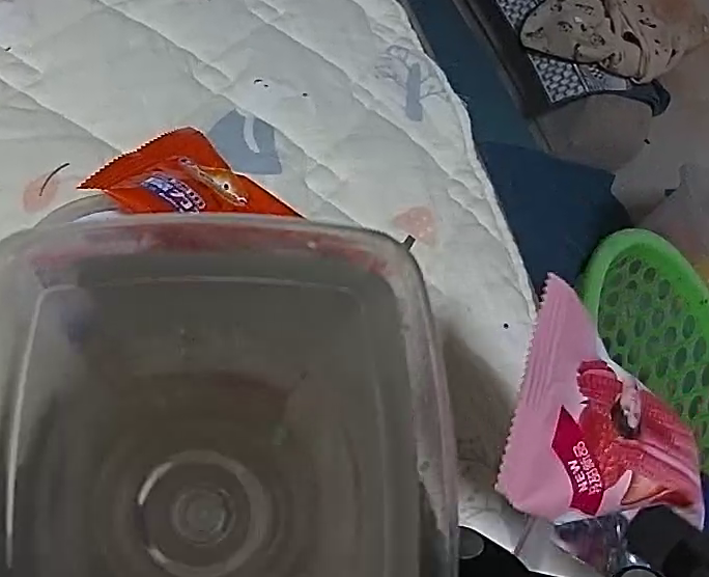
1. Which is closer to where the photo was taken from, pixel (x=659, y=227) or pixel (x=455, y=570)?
pixel (x=455, y=570)
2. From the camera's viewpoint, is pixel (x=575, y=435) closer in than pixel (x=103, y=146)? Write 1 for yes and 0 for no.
1
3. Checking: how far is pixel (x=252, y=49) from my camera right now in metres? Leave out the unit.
0.324
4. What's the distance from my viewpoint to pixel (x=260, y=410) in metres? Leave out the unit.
0.077
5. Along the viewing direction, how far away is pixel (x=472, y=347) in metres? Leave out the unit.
0.306
